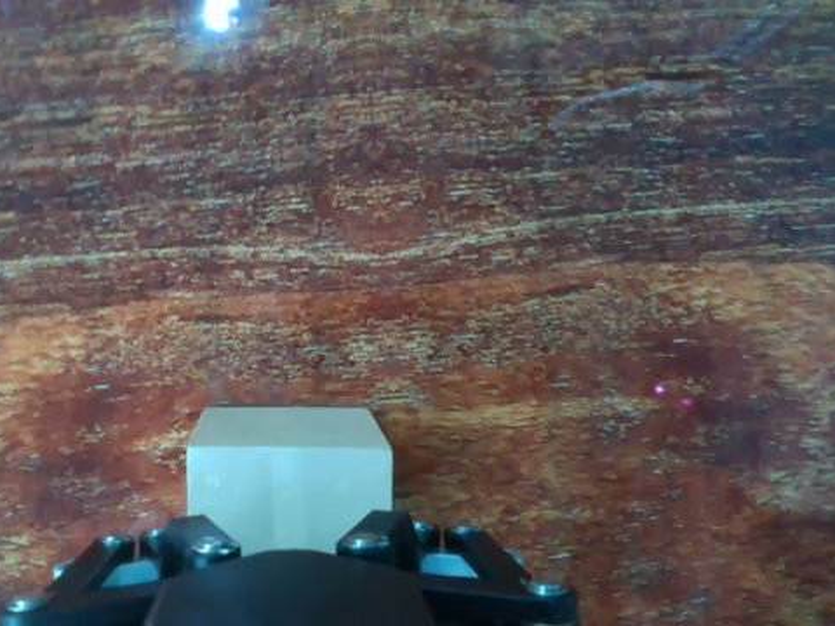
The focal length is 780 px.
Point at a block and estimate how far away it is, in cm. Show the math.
Pixel: (287, 463)
Endpoints: (187, 480), (392, 480)
Apparent size = 392 - 187 = 205 px
Physical size ~ 4.8 cm
Depth = focal length * physical size / apparent size = 780 * 4.8 / 205 = 18.3 cm
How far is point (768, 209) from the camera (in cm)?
28.0
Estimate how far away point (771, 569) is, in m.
0.28
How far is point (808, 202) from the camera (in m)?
0.28
